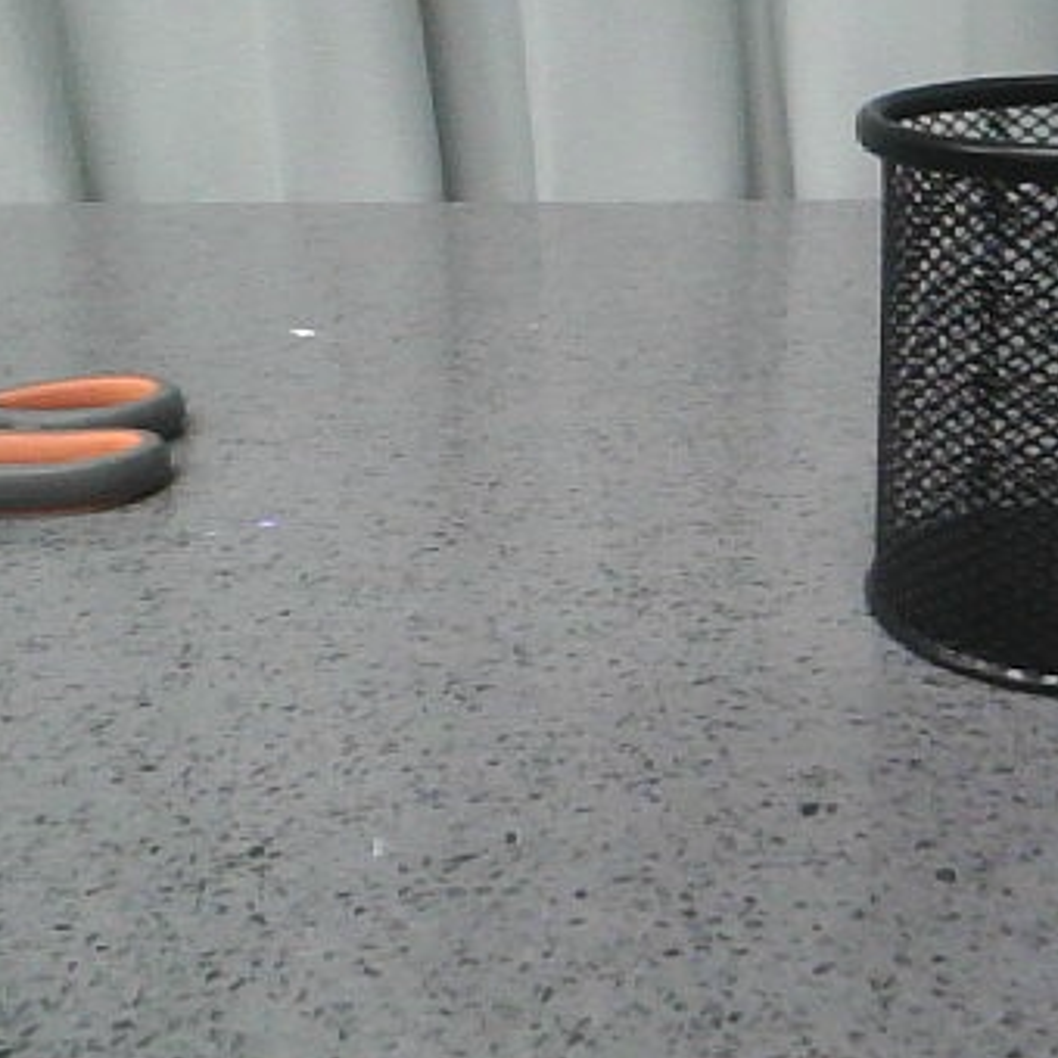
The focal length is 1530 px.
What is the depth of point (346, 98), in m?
0.65
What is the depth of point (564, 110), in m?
0.66
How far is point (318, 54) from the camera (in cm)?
64.5
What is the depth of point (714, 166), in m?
0.67
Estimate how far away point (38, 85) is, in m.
0.66
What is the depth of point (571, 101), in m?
0.65
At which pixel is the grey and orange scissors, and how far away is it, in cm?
(57, 443), 37.4 cm
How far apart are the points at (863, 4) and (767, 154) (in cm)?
9.4
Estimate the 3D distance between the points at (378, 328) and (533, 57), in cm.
13.7
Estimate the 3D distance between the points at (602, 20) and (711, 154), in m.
0.07
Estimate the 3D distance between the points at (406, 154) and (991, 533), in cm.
47.3
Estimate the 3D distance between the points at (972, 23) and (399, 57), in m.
0.24
